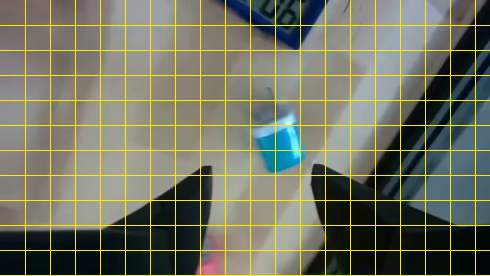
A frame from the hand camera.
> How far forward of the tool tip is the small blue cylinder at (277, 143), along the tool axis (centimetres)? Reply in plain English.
Depth-wise, along the approach, the small blue cylinder at (277, 143) lies in front of the fingers by 5.4 cm.
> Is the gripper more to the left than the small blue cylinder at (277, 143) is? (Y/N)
Y
